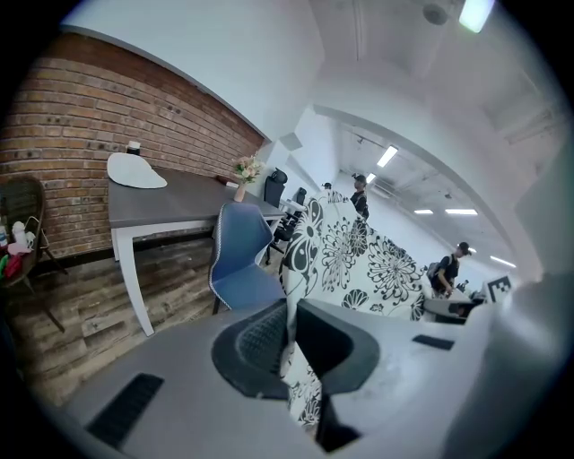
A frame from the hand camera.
pixel [232, 142] z-depth	119.1 cm
pixel [241, 194] distance from lens	87.3 cm
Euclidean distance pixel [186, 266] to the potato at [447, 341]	no potato in this image
